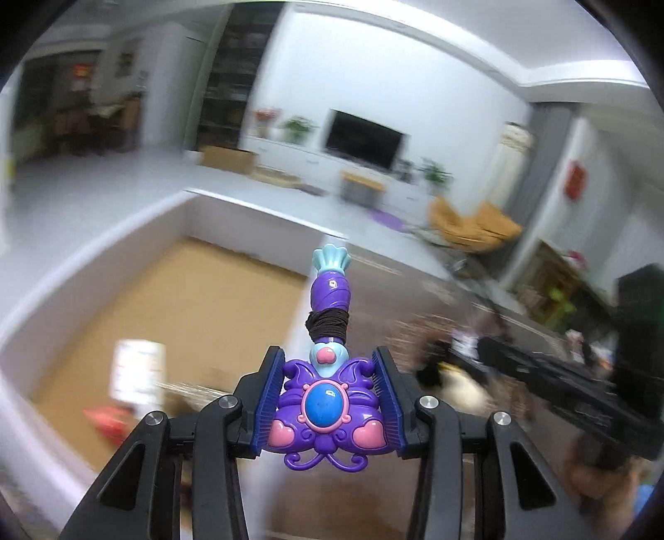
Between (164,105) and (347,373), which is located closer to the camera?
(347,373)

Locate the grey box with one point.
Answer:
(104,249)

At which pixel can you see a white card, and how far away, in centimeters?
(137, 370), 23.3 centimeters

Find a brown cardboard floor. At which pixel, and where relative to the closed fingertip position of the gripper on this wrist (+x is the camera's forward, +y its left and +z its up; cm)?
(199, 298), offset (24.2, 20.0, 1.3)

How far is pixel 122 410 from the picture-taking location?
18.8 cm

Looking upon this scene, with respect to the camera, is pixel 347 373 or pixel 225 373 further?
pixel 225 373

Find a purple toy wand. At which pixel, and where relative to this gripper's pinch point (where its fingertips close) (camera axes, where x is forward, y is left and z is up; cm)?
(328, 373), offset (-1.9, -0.2, -0.5)

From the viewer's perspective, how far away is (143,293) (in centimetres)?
33.7

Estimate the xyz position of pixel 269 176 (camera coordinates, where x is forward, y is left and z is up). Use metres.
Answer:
(2.621, 0.618, 1.206)

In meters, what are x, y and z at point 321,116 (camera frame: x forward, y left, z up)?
(2.589, 0.049, 2.023)

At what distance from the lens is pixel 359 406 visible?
0.325ft

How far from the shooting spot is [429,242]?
103.15 inches

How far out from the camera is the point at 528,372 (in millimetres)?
116

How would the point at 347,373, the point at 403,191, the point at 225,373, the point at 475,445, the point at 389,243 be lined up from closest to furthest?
the point at 475,445 → the point at 347,373 → the point at 225,373 → the point at 389,243 → the point at 403,191

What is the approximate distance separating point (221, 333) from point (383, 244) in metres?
2.038

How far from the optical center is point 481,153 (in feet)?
8.004

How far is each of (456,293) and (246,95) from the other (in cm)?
328.4

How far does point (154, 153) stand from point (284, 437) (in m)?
4.014

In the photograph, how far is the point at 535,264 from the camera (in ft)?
6.742

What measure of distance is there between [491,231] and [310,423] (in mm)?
2700

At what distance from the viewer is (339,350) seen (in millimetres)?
116
